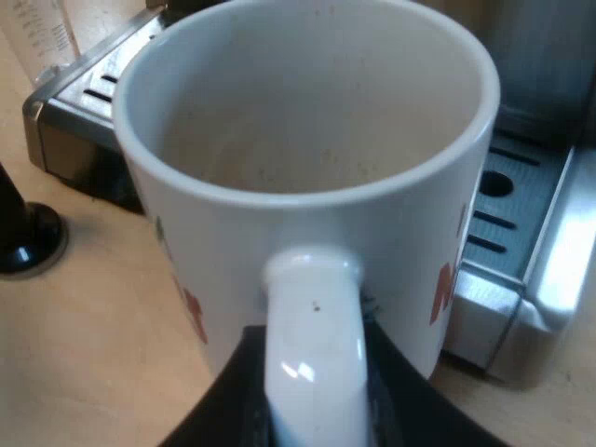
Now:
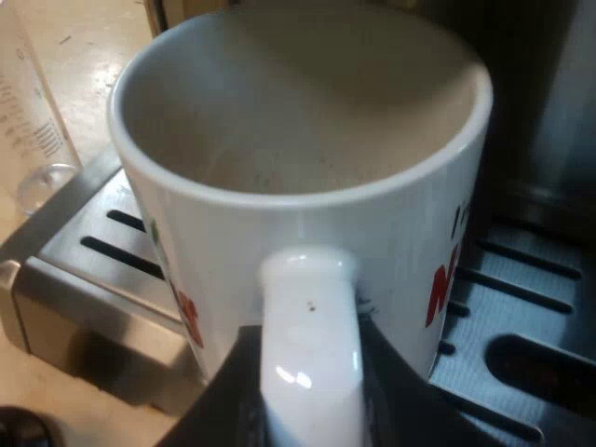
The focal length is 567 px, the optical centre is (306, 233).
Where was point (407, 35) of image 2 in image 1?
out of view
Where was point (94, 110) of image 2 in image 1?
[92, 28]
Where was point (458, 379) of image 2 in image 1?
hidden
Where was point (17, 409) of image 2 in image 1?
[41, 204]
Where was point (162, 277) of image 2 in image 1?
hidden
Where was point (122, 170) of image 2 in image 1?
[112, 54]
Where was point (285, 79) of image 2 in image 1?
out of view
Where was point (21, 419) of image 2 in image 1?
[44, 209]
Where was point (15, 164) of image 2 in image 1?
[36, 55]
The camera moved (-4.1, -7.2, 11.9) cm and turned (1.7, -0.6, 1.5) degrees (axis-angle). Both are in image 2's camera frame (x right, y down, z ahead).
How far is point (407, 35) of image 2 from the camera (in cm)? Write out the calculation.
Same point in image 1: out of view, so can't triangulate
Depth by eye ≈ 14.5 cm
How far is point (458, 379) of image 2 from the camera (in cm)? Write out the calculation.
Same point in image 1: hidden, so can't triangulate
Depth by eye ≈ 18.1 cm
